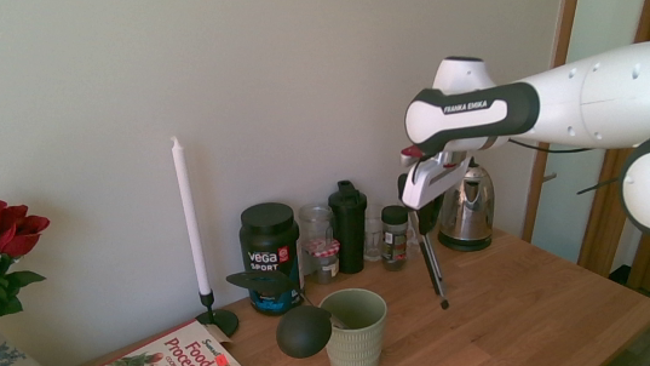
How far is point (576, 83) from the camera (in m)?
0.54
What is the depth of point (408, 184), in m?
0.86
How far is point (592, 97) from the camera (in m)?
0.51
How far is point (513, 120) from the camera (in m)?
0.58
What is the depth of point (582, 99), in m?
0.52
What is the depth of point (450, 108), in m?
0.67
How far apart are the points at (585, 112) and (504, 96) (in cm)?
10.4
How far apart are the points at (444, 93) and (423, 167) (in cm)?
15.6
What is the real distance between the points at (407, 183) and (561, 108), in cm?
34.4
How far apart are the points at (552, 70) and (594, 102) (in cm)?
8.7
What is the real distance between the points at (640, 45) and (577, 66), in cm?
6.9
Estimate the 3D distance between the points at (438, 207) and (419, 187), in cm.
13.9
